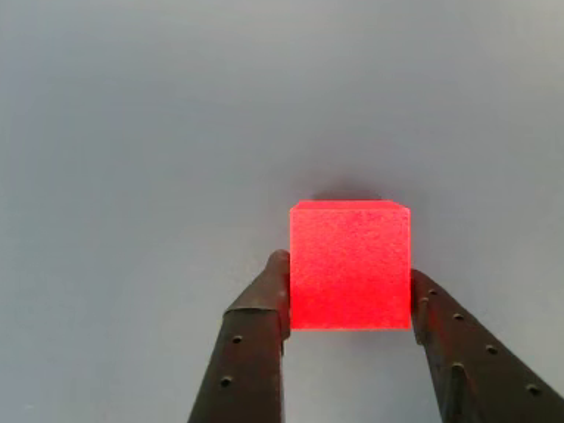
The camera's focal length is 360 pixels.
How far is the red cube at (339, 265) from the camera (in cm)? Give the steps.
True size ≈ 3.8 cm
Edge pixels: (290, 265), (411, 265)
Size in pixels = 411 - 290 = 121 px
Distance = focal length * true size / size in pixels = 360 * 3.8 / 121 = 11.3 cm
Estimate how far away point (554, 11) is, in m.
0.150
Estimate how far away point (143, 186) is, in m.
0.147
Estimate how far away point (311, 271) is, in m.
0.114
